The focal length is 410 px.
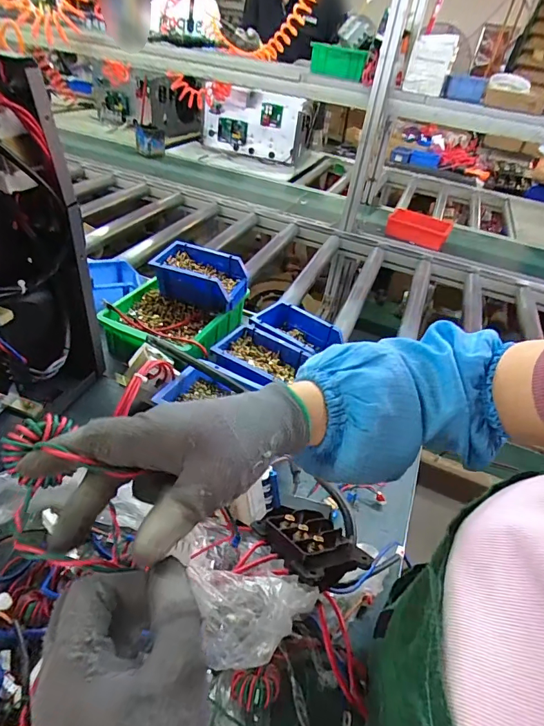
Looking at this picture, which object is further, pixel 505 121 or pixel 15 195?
pixel 505 121

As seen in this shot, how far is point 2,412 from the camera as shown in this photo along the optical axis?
582 millimetres

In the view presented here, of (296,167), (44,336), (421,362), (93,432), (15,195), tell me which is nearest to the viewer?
(93,432)

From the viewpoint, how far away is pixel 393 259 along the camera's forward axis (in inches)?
52.58

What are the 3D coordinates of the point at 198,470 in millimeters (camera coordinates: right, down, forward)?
(-41, 60, 231)

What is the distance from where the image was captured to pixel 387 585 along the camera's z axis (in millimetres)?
479

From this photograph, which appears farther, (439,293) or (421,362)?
(439,293)

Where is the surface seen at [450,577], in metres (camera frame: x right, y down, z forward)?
(0.106, 0.127, 0.245)

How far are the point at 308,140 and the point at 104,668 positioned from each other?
6.170 feet

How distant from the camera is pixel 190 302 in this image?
2.563 ft

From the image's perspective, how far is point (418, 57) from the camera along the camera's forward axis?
105.8 centimetres

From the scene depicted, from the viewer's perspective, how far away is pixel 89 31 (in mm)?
1213

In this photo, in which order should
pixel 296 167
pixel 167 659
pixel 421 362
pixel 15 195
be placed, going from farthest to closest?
pixel 296 167, pixel 15 195, pixel 421 362, pixel 167 659

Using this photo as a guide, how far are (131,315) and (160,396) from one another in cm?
23.1

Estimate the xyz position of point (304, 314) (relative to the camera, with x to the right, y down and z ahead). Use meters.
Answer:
(0.062, -0.091, 0.790)

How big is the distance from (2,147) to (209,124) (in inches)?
58.35

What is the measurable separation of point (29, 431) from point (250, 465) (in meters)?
0.134

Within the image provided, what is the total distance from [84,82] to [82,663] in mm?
2307

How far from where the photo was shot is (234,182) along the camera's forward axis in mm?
1514

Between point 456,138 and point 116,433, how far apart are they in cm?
260.4

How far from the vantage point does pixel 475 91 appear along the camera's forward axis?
1.099 meters

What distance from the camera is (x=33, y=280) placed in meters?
0.556

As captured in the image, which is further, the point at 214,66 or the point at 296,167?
the point at 296,167
